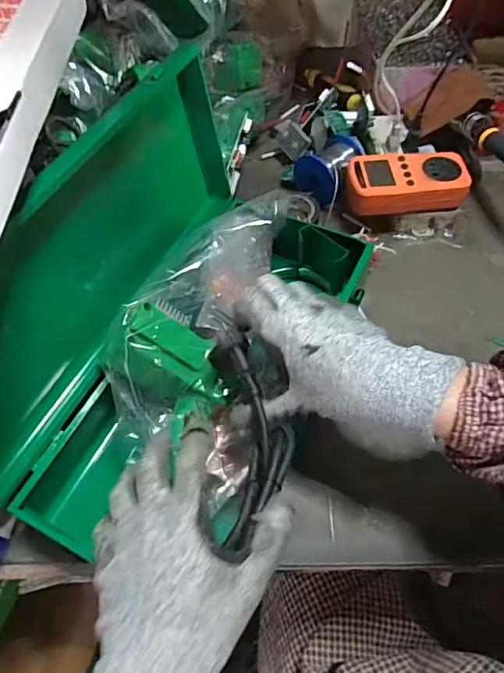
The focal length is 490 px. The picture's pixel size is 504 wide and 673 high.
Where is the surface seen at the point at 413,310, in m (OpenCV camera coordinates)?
(0.172, -0.028, 0.519)

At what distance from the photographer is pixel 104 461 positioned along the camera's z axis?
1.361 feet

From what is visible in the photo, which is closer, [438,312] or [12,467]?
[12,467]

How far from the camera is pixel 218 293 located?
0.449m

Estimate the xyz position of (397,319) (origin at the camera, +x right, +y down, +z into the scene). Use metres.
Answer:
(0.152, -0.018, 0.511)

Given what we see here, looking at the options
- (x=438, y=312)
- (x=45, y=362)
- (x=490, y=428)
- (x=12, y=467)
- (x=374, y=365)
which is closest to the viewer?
(x=490, y=428)

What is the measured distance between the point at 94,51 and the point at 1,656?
75.3cm

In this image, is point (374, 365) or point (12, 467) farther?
point (12, 467)

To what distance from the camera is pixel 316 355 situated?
33.0 centimetres

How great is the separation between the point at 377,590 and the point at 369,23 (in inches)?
29.27

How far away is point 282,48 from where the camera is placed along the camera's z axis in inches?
26.54

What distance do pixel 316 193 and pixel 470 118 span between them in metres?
0.197

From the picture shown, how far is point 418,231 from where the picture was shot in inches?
22.08

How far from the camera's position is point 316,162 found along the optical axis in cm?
56.1

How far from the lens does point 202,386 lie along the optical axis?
0.387 m

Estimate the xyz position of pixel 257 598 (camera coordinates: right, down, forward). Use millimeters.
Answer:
(3, 147, 275)

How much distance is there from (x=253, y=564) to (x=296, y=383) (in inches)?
4.67

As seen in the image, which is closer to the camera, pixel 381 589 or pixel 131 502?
pixel 131 502

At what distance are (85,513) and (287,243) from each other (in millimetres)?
328

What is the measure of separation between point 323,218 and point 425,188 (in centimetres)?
11.9

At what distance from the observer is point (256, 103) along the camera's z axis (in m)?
0.623

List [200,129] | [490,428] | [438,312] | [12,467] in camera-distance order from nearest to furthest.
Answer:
[490,428], [12,467], [200,129], [438,312]

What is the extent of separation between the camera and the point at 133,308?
376 mm
